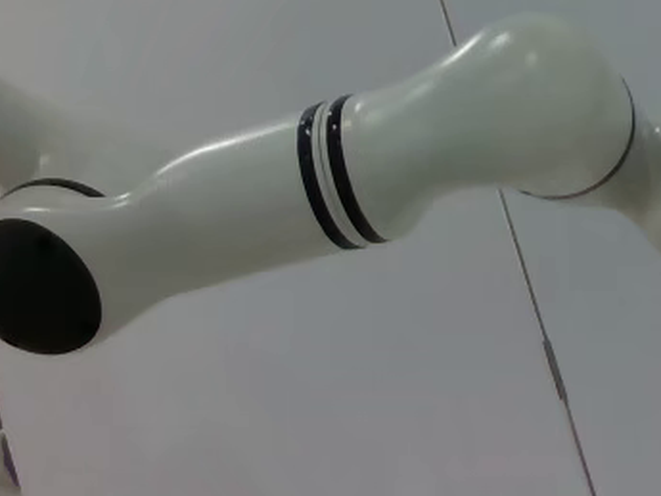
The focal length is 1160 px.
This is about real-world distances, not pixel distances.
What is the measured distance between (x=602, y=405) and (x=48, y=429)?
16.21 inches

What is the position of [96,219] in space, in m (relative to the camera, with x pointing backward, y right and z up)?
(-0.462, -0.090, 0.012)

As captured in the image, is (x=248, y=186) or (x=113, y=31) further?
(x=113, y=31)

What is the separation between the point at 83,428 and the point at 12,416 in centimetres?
5.4

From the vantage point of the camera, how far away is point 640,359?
0.85 meters

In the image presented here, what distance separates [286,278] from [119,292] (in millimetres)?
418

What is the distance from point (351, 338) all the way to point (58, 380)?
220 mm

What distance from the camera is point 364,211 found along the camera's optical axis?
43.9cm

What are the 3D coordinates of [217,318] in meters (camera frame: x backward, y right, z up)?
(-0.886, -0.084, -0.053)

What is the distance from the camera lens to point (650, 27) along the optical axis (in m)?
0.84

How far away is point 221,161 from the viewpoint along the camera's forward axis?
0.45 meters

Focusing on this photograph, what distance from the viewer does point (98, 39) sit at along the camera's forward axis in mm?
884

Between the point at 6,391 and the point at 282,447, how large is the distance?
209 millimetres

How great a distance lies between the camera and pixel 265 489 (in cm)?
88.4

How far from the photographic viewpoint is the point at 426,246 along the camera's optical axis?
2.847 feet

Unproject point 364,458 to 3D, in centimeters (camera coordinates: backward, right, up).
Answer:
(-87.6, 2.6, -15.7)

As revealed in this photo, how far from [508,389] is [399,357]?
85mm

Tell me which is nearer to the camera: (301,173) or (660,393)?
(301,173)

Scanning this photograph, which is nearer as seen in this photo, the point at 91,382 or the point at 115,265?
the point at 115,265

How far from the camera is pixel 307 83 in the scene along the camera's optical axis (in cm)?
86.8

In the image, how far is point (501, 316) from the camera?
0.86m
